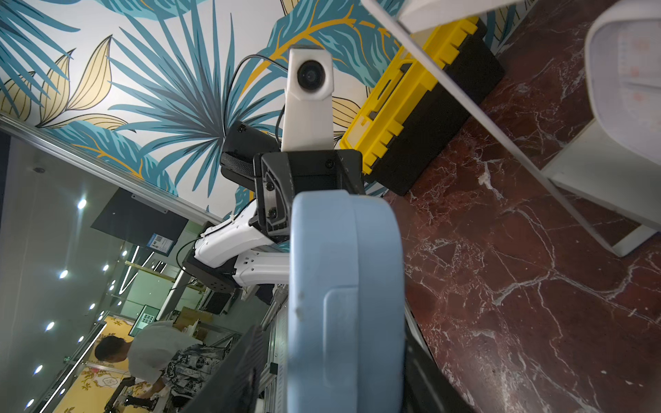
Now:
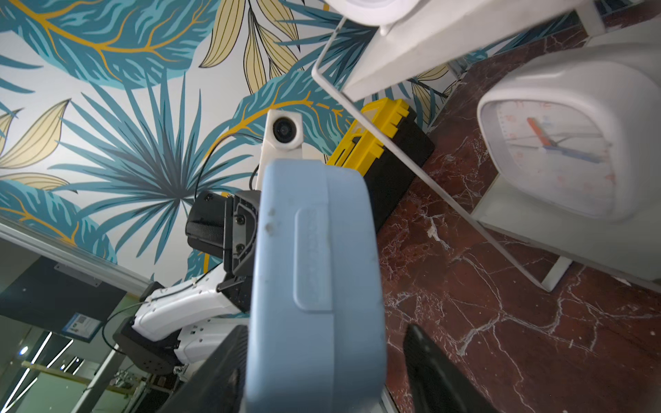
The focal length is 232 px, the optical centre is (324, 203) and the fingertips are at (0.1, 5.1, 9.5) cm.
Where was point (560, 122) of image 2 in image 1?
out of view
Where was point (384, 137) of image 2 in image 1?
[437, 69]
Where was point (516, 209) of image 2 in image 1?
[608, 171]
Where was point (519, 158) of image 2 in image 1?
[634, 102]
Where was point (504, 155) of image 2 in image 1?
[611, 97]
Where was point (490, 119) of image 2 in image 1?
[605, 46]
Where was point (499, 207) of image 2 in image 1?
[583, 165]
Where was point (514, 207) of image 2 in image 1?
[606, 169]
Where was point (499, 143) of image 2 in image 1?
[608, 79]
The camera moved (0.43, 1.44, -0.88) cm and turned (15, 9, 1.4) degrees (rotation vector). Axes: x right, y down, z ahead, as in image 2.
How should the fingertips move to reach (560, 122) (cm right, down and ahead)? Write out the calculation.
Match in image 1: out of view, so can't triangulate
Depth ~ 13.6 cm
Right of the camera ~ 13.9 cm
Down from the camera ~ -4.5 cm
From the fingertips = (right, down, depth) - fingertips = (13.9, -4.5, 13.6) - (0.1, 5.1, 9.5) = (13.8, -9.6, 4.1) cm
Would closing now pinch that exact spot? no
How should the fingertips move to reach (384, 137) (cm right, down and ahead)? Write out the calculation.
Match in image 1: (437, 69)
Lens distortion: small
Without the rotation = (437, 69) rotated by (-15, -9, -1.4) degrees = (384, 144)
Disparity in y = 144 - 137 = 7 px, too small to triangulate
Depth ~ 18.0 cm
Right of the camera ~ 4.6 cm
Down from the camera ~ -4.7 cm
From the fingertips = (right, down, depth) - fingertips = (4.6, -4.7, 18.0) - (0.1, 5.1, 9.5) = (4.5, -9.8, 8.5) cm
Would closing now pinch that exact spot? no
